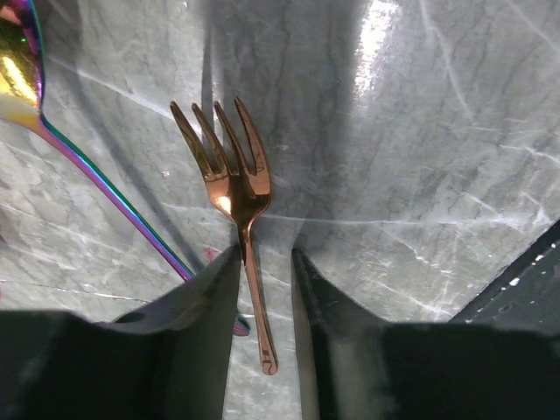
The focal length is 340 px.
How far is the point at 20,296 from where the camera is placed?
19.0cm

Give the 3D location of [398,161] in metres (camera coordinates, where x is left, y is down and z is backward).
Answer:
(-0.040, -0.017, -0.113)

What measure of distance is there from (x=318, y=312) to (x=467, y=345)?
48mm

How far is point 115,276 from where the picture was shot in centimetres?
17.0

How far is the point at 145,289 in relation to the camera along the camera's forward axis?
0.18 metres

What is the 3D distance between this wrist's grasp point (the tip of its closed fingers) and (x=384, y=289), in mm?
62

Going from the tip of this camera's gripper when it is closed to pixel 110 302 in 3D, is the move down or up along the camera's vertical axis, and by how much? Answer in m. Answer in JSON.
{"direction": "down", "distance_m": 0.032}

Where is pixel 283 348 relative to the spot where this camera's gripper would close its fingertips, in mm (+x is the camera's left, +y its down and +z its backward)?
(-9, 69, -68)

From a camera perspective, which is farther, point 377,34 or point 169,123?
point 169,123

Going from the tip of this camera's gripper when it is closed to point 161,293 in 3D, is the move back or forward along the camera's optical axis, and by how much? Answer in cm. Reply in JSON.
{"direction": "forward", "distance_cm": 3.0}

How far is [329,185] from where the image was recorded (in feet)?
0.40

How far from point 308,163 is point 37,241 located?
0.13 meters

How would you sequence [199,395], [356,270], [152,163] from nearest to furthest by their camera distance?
[199,395] < [152,163] < [356,270]

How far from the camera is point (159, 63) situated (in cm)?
9.5

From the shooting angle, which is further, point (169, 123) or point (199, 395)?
point (169, 123)

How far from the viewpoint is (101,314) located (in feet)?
0.65

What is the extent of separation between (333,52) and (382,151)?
36mm

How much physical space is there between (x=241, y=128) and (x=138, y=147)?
0.04 metres

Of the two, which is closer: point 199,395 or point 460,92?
point 199,395

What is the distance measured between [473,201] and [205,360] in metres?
0.11

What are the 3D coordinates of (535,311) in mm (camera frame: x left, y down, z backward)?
(-128, 49, -169)

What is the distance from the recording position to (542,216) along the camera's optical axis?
5.00 inches

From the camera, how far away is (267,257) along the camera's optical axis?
0.15m

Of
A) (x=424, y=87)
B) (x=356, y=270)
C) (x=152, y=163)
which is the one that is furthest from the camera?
(x=356, y=270)

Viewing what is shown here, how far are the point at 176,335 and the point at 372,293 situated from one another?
0.13 meters

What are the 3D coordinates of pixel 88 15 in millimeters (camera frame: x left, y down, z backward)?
(49, -51, -87)

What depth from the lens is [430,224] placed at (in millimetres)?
133
